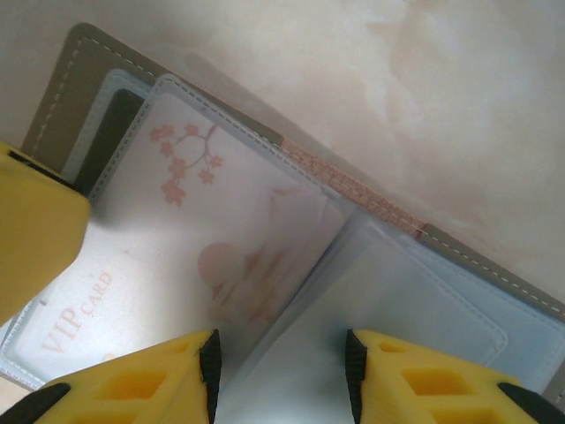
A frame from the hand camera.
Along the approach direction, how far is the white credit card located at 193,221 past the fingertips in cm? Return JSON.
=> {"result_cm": 1.7}
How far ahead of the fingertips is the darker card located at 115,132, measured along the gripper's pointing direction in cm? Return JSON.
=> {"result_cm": 2.7}
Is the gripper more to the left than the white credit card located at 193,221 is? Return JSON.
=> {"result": false}
